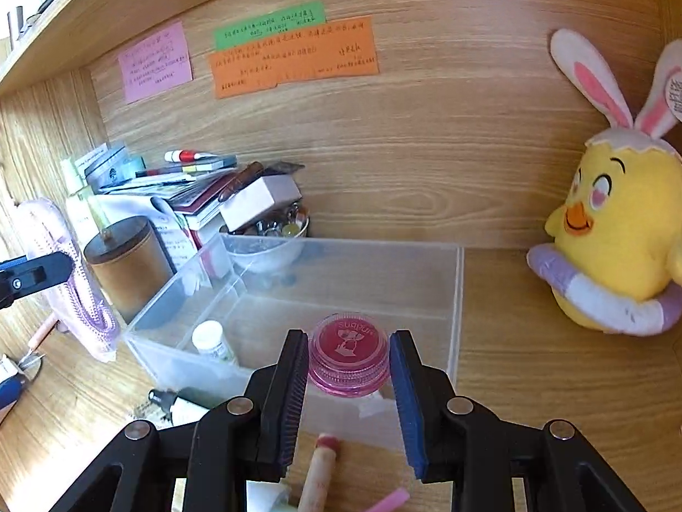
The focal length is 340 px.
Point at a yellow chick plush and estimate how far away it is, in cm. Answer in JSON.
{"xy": [623, 244], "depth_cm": 19.0}
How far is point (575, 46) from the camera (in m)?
0.21
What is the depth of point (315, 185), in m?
0.41
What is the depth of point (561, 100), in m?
0.27
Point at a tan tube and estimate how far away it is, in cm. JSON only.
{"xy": [316, 487], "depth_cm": 18.2}
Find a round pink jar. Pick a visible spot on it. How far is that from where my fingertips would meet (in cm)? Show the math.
Where the fingertips would meet: at (348, 352), depth ≈ 12.9 cm
Round pink jar: at (349, 352), depth ≈ 12.2 cm
Forward = object depth - fingertip depth = 12.2 - 12.9 = -0.7 cm
Right of the fingertips ≈ 0.0 cm
Down from the fingertips ≈ -0.2 cm
Distance = sqrt(forward^2 + right^2 + down^2) = sqrt((-0.7)^2 + 0.0^2 + (-0.2)^2) = 0.7 cm
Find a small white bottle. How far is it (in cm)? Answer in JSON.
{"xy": [211, 340], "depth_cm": 25.8}
